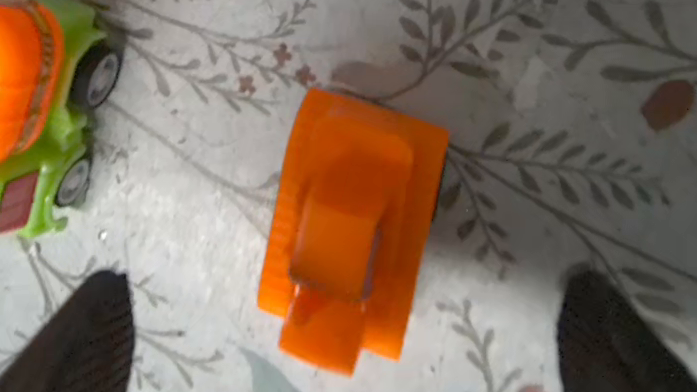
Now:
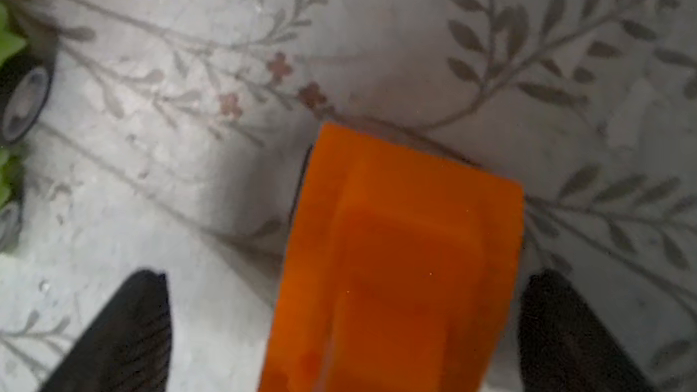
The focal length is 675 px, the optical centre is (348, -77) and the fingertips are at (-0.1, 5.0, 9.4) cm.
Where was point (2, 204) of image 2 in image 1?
[79, 158]
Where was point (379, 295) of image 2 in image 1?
[337, 183]
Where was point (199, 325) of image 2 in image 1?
[218, 264]
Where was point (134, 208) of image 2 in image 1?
[174, 167]
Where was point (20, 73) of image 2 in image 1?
[100, 56]
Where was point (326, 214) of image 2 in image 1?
[310, 137]
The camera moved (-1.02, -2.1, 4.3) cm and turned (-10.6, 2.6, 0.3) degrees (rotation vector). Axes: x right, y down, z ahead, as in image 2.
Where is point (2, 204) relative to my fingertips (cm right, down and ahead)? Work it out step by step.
Match in image 1: (79, 158)
Lens distortion: small
Without the rotation = (79, 158) rotated by (10.6, -2.6, -0.3) degrees = (57, 29)
Parallax in y = 29 − 204 = -175 px
Pixels from centre = 29 − (-77) = 106 px
Depth = (focal length × move down − pixels from centre × move ahead) ÷ parallax = (675 × (-2.1) − 106 × 4.3) ÷ (-175) = (-1417.5 − 455.8) ÷ (-175) = -1873.3 ÷ (-175) = 10.7 cm
Right of the camera ≈ -5.5 cm
Down from the camera ≈ 4.2 cm
Offset = (right, down, depth) − fingertips = (-5.5, 4.2, 10.7) − (-0.1, 5.0, 9.4) = (-5.4, -0.8, 1.3) cm
Between the fingers? no
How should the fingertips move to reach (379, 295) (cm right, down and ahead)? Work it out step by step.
Match in image 1: (337, 183)
Lens distortion: small
Without the rotation = (337, 183) rotated by (10.6, -2.6, -0.3) degrees = (309, 48)
Parallax in y = 48 − 295 = -247 px
Pixels from centre = 48 − (-77) = 125 px
Depth = (focal length × move down − pixels from centre × move ahead) ÷ parallax = (675 × (-2.1) − 125 × 4.3) ÷ (-247) = (-1417.5 − 537.5) ÷ (-247) = -1955 ÷ (-247) = 7.9 cm
Right of the camera ≈ 0.4 cm
Down from the camera ≈ 4.1 cm
Offset = (right, down, depth) − fingertips = (0.4, 4.1, 7.9) − (-0.1, 5.0, 9.4) = (0.5, -0.9, -1.5) cm
Between the fingers? maybe
